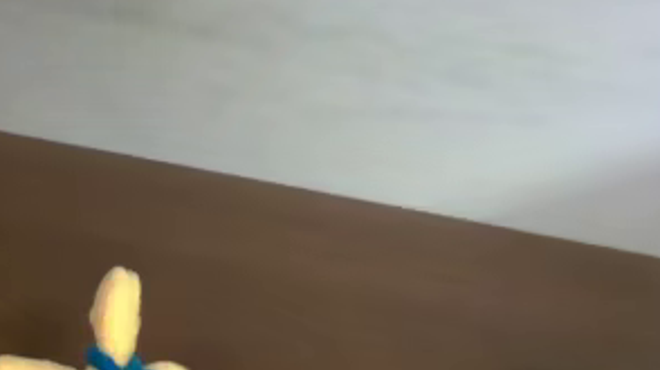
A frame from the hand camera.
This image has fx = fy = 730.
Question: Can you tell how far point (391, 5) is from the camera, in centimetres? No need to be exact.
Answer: 58 cm

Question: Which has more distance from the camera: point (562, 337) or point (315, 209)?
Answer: point (315, 209)

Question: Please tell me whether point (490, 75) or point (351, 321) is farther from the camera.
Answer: point (490, 75)

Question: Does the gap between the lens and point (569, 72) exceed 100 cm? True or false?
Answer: false

